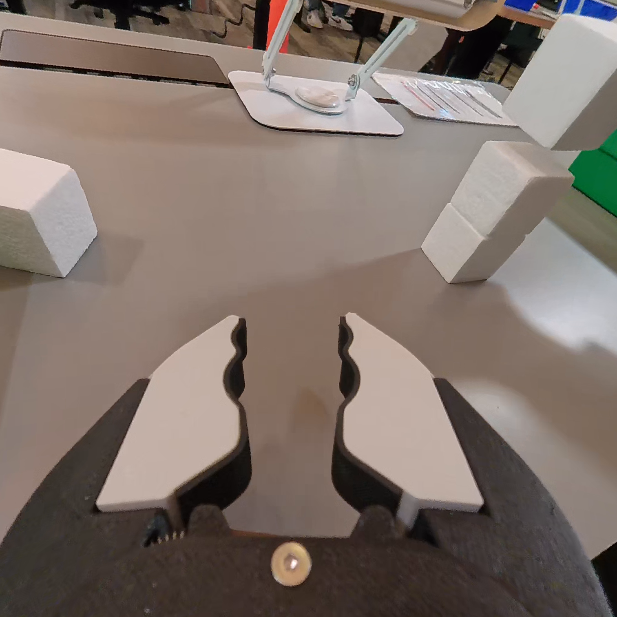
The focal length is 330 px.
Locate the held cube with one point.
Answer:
(583, 80)

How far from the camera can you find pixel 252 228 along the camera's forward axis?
11.21 inches

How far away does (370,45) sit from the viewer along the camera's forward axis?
3995mm

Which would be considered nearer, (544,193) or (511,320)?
(544,193)

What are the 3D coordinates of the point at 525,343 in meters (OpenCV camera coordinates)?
(0.174, 0.030, 0.270)

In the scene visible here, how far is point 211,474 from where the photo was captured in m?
0.063

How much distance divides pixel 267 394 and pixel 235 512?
64 mm

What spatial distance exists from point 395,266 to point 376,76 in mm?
533

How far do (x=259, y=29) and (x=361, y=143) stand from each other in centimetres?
180.8

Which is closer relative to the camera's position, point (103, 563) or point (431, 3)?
point (103, 563)

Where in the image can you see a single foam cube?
(15, 211)

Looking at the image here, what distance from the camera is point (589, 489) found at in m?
0.195

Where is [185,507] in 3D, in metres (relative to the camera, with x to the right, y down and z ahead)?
(-0.024, 0.039, 0.059)

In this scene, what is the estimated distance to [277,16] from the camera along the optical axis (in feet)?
8.408

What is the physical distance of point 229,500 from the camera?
0.071 meters

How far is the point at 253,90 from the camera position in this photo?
472mm

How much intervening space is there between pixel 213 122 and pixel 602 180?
52.2 cm

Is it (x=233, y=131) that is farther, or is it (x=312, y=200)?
(x=233, y=131)

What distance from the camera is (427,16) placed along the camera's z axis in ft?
1.276
